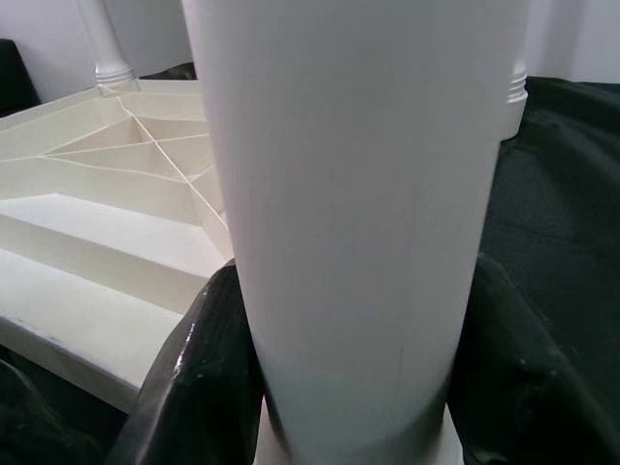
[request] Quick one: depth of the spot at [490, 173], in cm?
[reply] 5.4
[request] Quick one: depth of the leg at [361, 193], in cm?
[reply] 5.0
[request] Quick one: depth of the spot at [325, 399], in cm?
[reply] 6.1
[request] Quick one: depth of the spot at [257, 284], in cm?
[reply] 5.8
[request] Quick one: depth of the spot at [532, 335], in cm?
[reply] 5.6
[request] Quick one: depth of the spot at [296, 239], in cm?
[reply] 5.2
